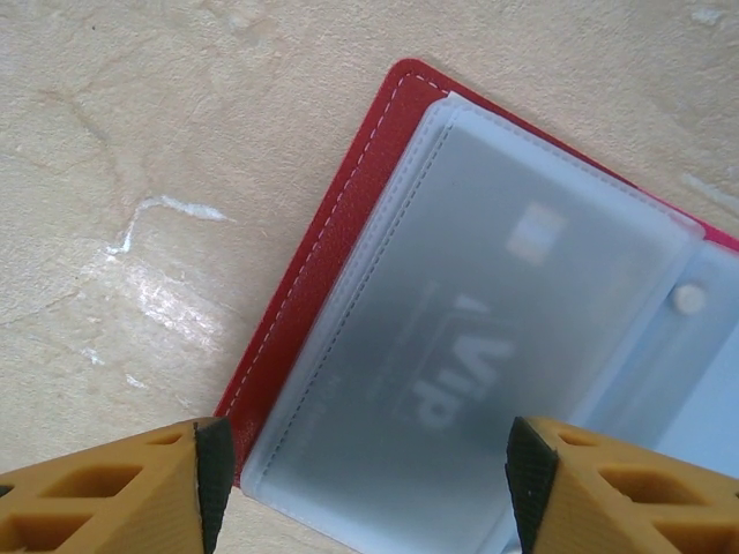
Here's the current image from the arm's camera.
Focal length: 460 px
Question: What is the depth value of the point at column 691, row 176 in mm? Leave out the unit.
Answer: 98

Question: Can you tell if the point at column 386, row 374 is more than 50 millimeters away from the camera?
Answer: yes

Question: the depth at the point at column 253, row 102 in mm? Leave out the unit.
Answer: 101

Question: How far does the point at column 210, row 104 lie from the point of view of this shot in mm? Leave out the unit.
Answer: 102

